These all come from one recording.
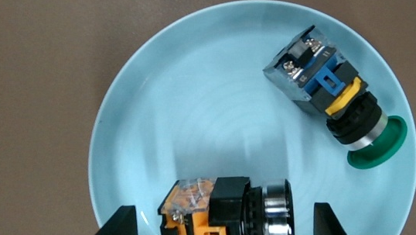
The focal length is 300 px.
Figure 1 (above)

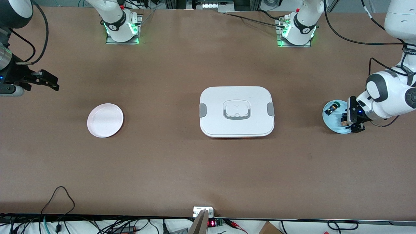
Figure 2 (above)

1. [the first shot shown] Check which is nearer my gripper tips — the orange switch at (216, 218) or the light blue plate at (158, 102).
the orange switch
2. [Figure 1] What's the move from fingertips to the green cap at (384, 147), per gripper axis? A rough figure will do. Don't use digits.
right by eight centimetres, up by four centimetres and back by zero centimetres
